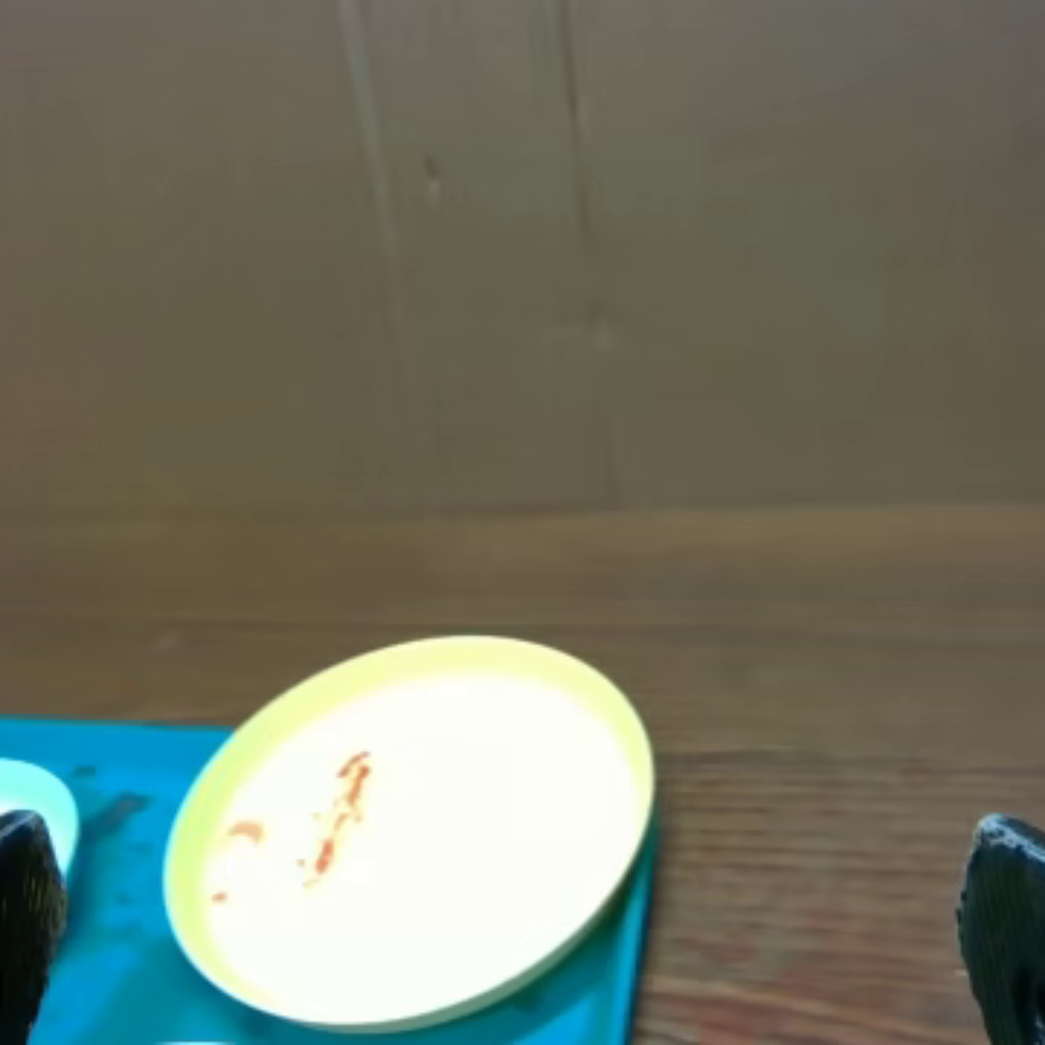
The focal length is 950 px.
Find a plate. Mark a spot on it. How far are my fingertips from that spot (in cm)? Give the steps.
Where the fingertips would meet: pixel (503, 865), depth: about 9.5 cm
Plate: pixel (407, 831), depth: about 36.8 cm
Ahead = object depth - fingertip depth = 36.8 - 9.5 = 27.3 cm
Right of the fingertips: about -3.8 cm
Down from the fingertips: about 8.7 cm
Straight-line distance = sqrt(ahead^2 + right^2 + down^2) = sqrt(27.3^2 + (-3.8)^2 + 8.7^2) = 28.9 cm
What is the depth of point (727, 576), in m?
0.546
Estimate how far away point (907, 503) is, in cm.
59.7
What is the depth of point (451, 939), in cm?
31.8
